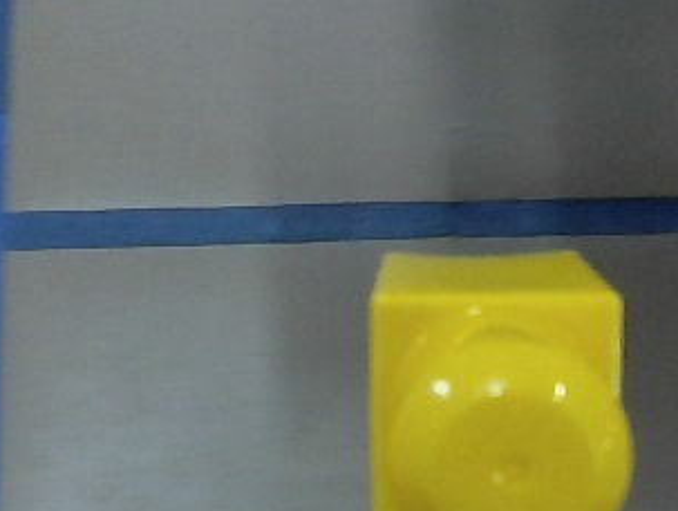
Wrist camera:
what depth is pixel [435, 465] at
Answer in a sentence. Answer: Pixel [435, 465] has a depth from the camera of 12.5 centimetres.
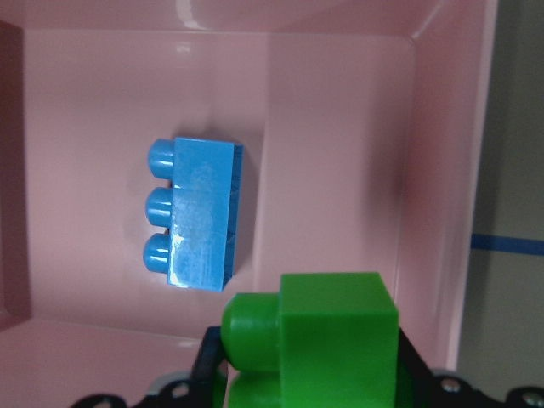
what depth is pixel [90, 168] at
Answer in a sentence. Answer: Pixel [90, 168] has a depth from the camera of 29.5 centimetres.
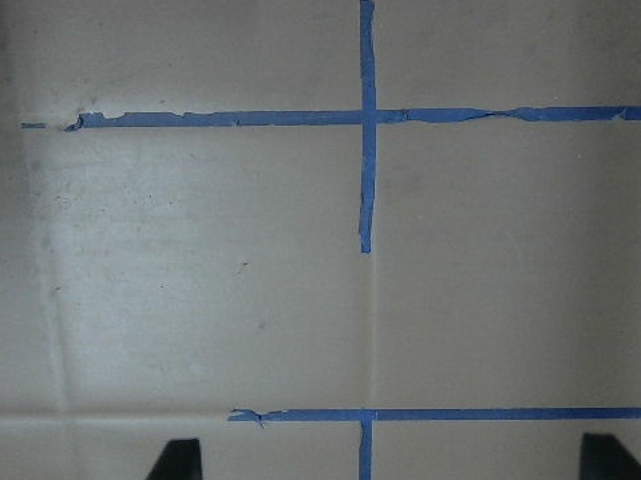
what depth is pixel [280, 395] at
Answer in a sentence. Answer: Pixel [280, 395] has a depth from the camera of 51.0 centimetres.
